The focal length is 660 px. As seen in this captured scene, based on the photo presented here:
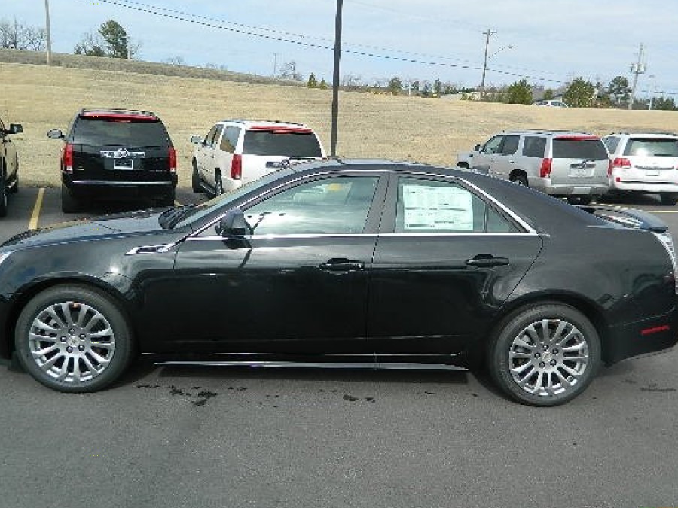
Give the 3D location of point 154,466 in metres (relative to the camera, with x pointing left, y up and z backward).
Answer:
(0.93, -1.07, -3.28)

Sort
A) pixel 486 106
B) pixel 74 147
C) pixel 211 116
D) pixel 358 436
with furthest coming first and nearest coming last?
1. pixel 486 106
2. pixel 211 116
3. pixel 74 147
4. pixel 358 436

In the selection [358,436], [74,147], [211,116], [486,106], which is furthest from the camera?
[486,106]

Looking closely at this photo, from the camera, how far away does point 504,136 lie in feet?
50.8

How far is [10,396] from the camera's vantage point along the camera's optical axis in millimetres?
3976

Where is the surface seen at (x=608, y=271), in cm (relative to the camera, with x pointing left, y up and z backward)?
(-167, -11, -412)

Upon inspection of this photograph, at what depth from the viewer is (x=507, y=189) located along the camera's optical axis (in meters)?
4.29

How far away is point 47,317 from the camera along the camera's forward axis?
13.1ft

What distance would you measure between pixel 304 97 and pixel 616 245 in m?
52.7

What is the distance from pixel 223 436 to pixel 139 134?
776 centimetres

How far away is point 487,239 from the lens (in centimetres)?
413

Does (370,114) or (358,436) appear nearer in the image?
(358,436)

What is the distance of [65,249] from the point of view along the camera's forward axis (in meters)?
3.98

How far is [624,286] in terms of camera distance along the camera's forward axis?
413cm

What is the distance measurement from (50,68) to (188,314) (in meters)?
56.4

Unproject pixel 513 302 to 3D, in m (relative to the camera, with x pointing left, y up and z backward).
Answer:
(-1.07, -0.30, -4.08)

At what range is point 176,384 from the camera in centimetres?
428

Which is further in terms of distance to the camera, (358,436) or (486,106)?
(486,106)

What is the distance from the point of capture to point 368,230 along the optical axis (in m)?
4.09

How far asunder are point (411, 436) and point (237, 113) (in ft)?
141

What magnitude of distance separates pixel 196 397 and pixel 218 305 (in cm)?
61

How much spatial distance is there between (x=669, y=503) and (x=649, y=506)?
0.11 meters

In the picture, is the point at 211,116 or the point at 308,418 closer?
the point at 308,418
